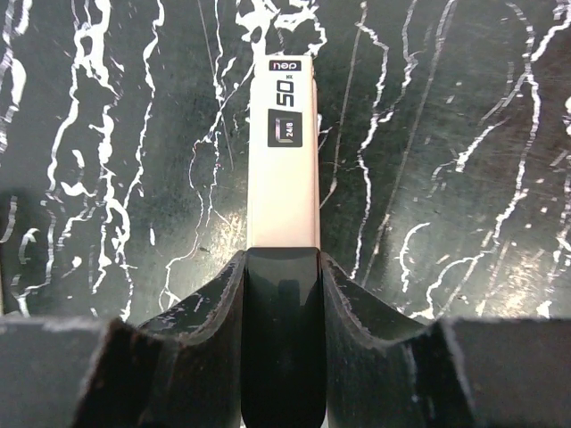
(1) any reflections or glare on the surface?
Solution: Yes, there are speckled light reflections on the shiny surface, mostly toward the right side.
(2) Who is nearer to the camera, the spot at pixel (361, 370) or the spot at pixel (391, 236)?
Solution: spot at pixel (361, 370)
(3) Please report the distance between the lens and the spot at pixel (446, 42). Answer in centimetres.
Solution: 17.4
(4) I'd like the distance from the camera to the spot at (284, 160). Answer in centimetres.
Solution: 13.8
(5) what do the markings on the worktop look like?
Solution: It has jagged, branching veins running across it, like marble.
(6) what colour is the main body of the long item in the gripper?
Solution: Off-white or cream
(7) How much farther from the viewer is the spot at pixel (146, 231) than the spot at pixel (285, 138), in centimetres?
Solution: 7.9
